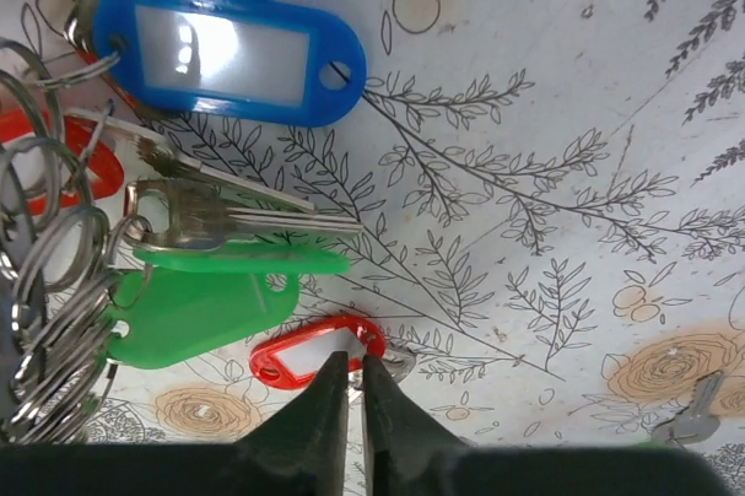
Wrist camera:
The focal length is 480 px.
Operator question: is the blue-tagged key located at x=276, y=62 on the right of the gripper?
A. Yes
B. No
B
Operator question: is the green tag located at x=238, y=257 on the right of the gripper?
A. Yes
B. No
B
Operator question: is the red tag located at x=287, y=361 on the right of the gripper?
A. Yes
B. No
B
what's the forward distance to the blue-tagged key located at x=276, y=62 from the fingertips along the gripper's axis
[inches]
0.4 inches
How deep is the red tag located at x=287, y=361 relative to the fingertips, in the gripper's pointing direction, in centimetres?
0.6 centimetres
